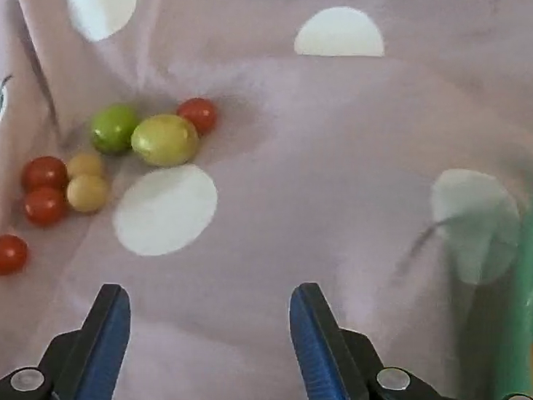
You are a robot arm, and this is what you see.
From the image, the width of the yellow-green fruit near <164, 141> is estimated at 4.5 cm.
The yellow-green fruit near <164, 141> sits 29.0 cm from the camera.
